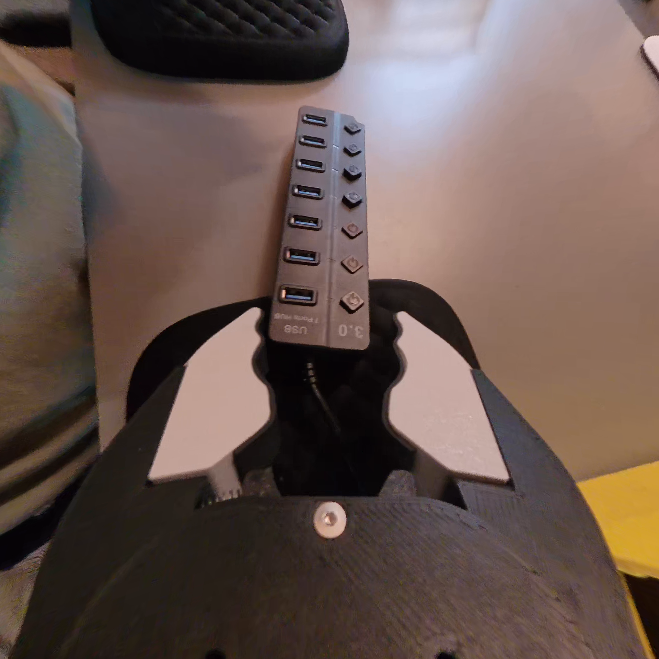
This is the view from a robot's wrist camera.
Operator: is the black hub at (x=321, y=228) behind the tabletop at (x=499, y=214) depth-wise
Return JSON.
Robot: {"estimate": false}
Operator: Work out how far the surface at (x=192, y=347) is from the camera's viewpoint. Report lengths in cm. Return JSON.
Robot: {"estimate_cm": 13.4}
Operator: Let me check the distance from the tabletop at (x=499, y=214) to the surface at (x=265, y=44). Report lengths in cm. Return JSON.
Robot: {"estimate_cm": 21.0}
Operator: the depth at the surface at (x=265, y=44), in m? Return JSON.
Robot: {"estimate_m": 0.196}
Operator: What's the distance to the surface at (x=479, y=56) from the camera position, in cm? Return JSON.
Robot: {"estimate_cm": 25.9}
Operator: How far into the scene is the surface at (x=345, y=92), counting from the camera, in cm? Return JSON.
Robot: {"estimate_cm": 22.2}
